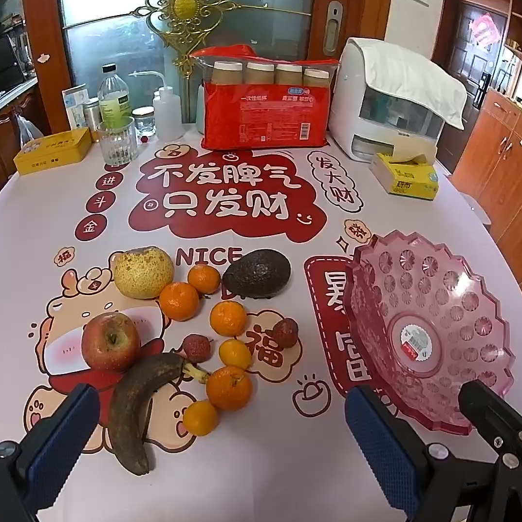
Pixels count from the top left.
Accounting for perspective, the smaller of the orange at pixel column 228, row 388 and the apple at pixel column 109, row 340 is the orange.
the depth move for the white appliance at pixel column 393, row 101 to reach the apple at pixel column 109, row 340, relative to the camera, is closer
Horizontal move in the image needed to bring the apple at pixel column 109, row 340 to the white appliance at pixel column 393, row 101: right.
The way the pink fruit bowl at pixel column 434, row 331 must go, vertically in the frame, to land at the white appliance at pixel column 393, row 101 is up.
